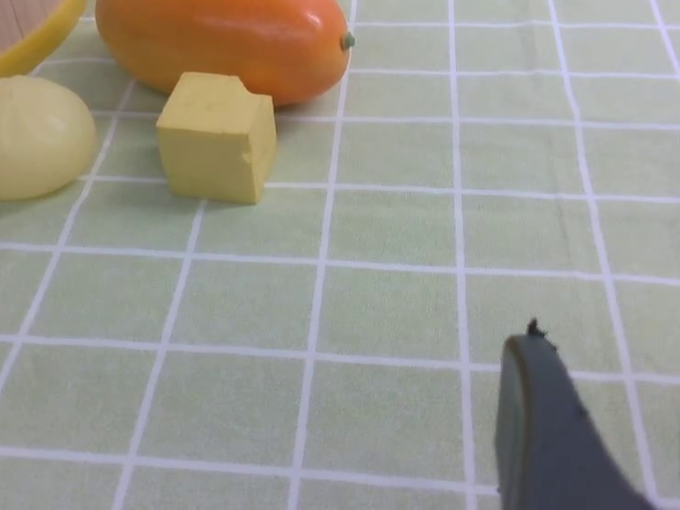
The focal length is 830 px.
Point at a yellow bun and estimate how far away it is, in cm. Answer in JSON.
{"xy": [16, 141], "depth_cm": 30.5}
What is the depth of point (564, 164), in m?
0.309
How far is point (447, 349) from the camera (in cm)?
25.9
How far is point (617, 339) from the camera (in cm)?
25.5
